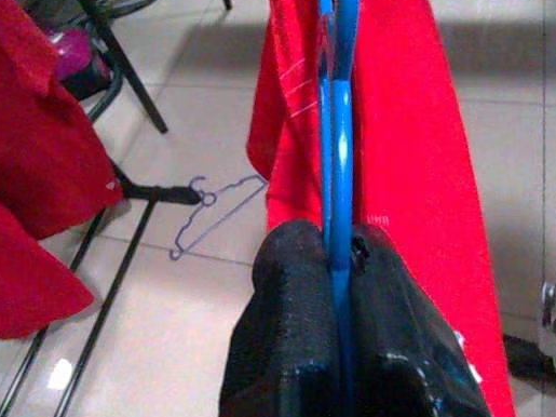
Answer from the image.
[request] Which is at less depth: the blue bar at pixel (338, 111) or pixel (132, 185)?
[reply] the blue bar at pixel (338, 111)
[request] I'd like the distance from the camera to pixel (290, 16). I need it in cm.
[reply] 14.1cm
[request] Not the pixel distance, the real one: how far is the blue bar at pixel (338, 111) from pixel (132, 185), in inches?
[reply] 44.1in
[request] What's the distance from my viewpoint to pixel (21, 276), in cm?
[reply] 78.9cm
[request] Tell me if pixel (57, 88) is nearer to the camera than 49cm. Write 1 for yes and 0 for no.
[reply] 0
